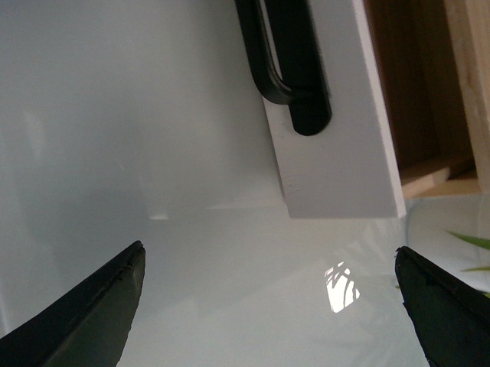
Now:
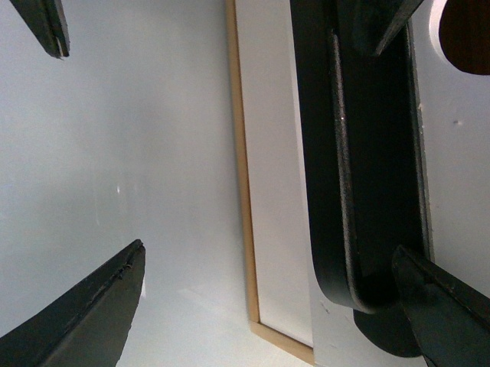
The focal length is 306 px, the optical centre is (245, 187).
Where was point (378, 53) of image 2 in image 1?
moved
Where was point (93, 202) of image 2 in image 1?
[183, 121]
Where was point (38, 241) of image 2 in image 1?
[158, 142]
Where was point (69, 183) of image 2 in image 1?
[169, 109]
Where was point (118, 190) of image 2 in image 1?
[196, 115]
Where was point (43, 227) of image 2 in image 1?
[159, 134]
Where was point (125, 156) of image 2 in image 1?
[197, 93]
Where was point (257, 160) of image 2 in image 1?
hidden
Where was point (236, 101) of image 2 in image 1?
hidden
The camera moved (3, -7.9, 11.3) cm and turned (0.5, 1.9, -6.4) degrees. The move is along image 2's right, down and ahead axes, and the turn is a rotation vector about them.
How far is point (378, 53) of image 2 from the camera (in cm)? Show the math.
Match in image 1: it moved, so can't triangulate
Depth ≈ 8.3 cm
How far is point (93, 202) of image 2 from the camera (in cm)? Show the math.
Match in image 1: (183, 121)
Lens distortion: small
Corrected for the turn = (183, 121) rotated by (-0.5, -1.9, 6.4) degrees = (180, 116)
Shift in x = 180 − 93 = 87 px
Pixels from centre = 180 − 245 = -65 px
Depth = (focal length × move right − pixels from centre × move ahead) ÷ shift = (306 × 3 − (-65) × 11.3) ÷ 87 = (918 − (-734.5)) ÷ 87 = 1652.5 ÷ 87 = 19.0 cm
